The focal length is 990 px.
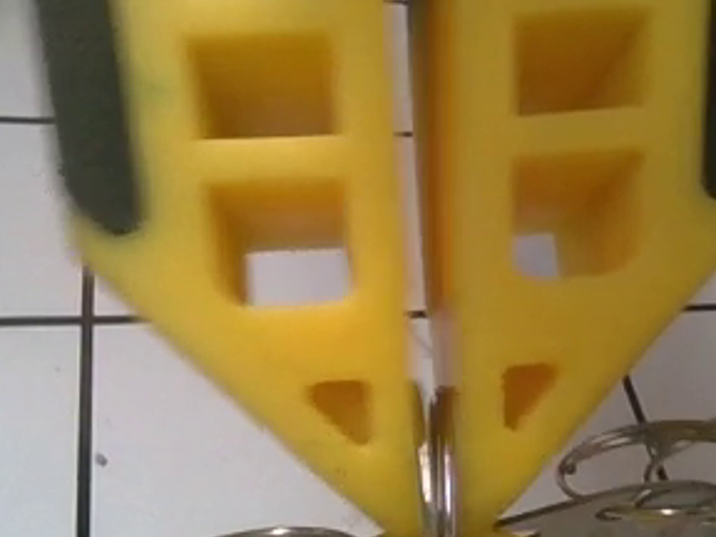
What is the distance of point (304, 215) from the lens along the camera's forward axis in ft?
0.278

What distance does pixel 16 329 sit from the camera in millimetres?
343

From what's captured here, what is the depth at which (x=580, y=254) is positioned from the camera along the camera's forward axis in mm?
91

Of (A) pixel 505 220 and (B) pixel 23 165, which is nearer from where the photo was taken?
(A) pixel 505 220

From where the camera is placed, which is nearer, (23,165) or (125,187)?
(125,187)

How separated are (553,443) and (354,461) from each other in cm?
1.7

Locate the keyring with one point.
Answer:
(436,478)

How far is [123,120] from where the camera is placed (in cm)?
7.6

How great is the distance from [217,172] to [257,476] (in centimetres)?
26.0

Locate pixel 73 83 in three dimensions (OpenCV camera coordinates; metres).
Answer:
(-0.022, -0.014, 0.075)

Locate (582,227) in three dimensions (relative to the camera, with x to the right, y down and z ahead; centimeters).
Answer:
(2.1, -0.4, 9.1)

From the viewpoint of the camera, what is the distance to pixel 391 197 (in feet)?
0.254

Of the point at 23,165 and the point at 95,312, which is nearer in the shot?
the point at 95,312

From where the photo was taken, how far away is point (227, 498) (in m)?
0.318

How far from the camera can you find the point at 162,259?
0.257 ft

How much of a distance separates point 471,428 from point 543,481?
27.2 centimetres

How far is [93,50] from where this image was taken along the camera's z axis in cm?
7.5
